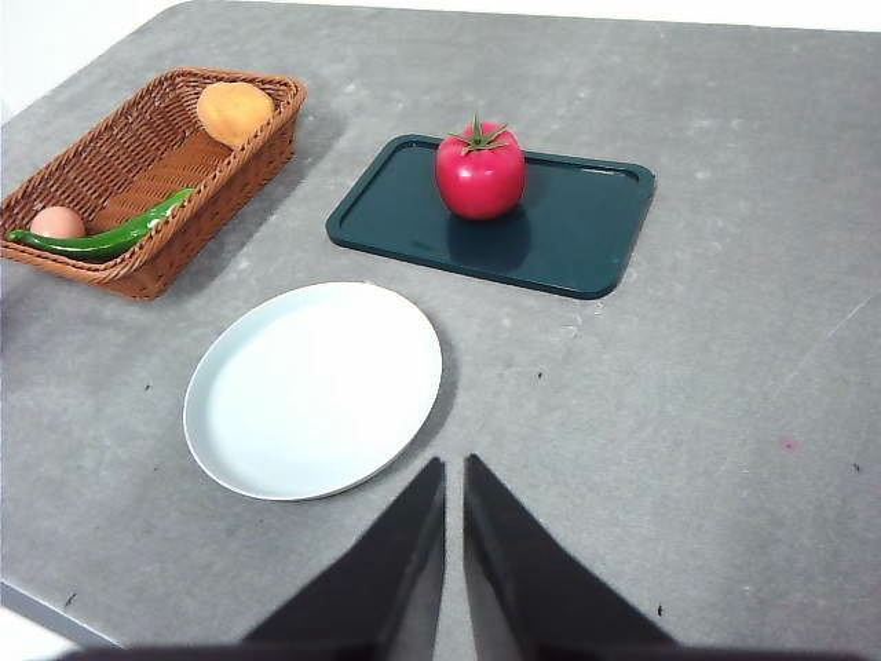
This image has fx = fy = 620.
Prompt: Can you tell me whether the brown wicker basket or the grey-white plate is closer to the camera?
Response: the grey-white plate

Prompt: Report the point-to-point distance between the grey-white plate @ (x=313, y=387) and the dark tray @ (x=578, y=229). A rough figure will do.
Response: approximately 253 millimetres

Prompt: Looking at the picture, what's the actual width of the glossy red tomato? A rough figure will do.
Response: approximately 76 millimetres

